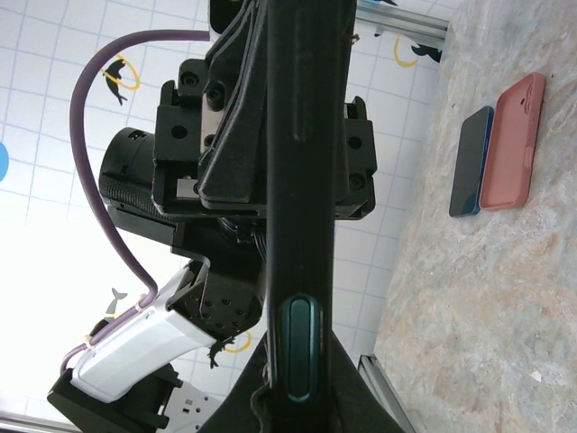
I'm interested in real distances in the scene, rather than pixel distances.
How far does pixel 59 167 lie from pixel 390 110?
73.2 centimetres

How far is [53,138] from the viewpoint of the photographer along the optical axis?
75.4 cm

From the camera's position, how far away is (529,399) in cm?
30.1

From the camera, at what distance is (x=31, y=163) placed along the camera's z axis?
0.755 metres

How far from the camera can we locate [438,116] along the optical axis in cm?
65.4

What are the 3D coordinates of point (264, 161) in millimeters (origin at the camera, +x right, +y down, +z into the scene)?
(-10, -20, 126)

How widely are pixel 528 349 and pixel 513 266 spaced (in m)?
0.083

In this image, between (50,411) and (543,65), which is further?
(50,411)

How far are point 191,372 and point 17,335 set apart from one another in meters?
0.392

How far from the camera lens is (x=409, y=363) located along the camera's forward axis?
0.545 metres

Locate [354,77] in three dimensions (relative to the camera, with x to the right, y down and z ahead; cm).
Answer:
(13.8, -30.6, 77.0)

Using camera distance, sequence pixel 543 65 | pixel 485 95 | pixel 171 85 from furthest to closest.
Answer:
pixel 485 95, pixel 543 65, pixel 171 85

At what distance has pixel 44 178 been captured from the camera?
0.757 metres

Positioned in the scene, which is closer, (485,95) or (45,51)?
(485,95)

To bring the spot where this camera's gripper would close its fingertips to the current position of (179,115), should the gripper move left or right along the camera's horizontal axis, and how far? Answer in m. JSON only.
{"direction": "left", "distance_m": 0.051}

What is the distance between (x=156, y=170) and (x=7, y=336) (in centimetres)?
88.4

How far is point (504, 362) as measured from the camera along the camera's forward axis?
342 millimetres

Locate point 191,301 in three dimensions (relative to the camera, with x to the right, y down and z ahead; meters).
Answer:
(-0.075, 0.063, 0.262)

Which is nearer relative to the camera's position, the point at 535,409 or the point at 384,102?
the point at 535,409

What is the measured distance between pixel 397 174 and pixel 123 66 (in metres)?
0.640

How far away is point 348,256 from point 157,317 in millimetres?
549

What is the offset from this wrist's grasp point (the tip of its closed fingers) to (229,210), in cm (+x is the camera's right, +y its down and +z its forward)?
(-2.9, -3.8, 5.9)

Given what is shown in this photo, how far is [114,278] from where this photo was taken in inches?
30.38

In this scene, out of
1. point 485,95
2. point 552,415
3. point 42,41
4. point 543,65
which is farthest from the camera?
point 42,41

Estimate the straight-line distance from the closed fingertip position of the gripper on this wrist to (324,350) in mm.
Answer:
40

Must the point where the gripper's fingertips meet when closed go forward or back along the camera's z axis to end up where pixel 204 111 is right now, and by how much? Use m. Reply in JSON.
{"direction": "forward", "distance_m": 0.052}

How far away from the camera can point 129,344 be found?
1.025ft
